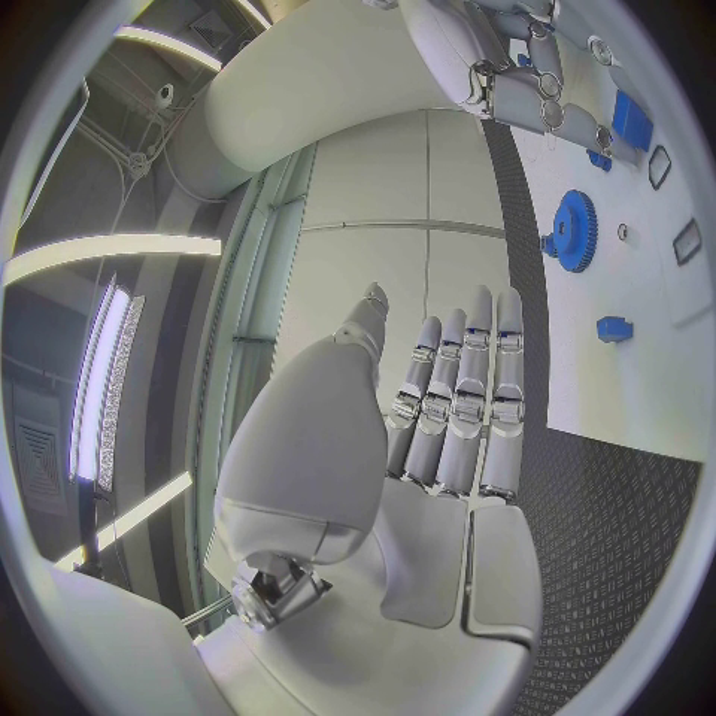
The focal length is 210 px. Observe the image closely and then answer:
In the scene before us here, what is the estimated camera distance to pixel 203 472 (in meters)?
1.559

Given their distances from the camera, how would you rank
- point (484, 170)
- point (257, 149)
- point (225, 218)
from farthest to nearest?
point (225, 218) > point (257, 149) > point (484, 170)

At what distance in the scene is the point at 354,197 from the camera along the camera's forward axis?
118.9 cm

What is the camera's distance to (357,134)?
1.230m

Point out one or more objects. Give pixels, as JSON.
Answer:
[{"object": "small blue block", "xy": [615, 327]}, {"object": "blue gear", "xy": [573, 227]}]

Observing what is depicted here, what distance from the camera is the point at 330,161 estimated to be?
1273mm

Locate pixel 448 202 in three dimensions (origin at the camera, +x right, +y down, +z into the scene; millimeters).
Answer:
(531, -783, 1016)

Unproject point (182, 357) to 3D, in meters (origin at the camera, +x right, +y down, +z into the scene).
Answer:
(-1.783, -0.040, 1.554)

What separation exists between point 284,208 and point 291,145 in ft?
1.931

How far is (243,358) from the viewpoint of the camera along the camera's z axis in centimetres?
176.1

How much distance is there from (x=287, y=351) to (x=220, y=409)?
115.6 cm

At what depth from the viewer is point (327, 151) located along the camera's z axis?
1294 millimetres

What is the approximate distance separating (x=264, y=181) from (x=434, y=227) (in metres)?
1.776

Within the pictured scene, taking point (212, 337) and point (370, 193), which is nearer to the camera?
point (370, 193)

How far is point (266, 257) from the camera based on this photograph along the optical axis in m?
1.744

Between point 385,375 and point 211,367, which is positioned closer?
point 385,375

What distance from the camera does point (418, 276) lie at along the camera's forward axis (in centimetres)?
104.5

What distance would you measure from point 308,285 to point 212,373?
4.059ft
